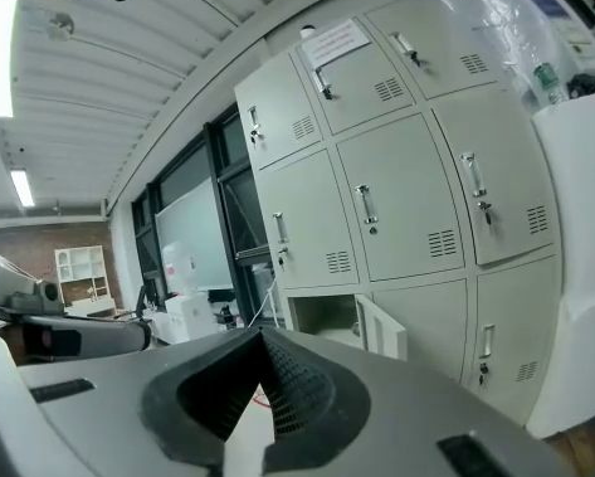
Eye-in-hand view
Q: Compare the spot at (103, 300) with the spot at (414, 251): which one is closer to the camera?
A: the spot at (414, 251)
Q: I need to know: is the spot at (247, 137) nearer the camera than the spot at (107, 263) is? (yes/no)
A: yes
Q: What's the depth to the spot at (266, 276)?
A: approx. 1.90 meters
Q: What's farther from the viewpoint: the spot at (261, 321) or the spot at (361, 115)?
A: the spot at (261, 321)
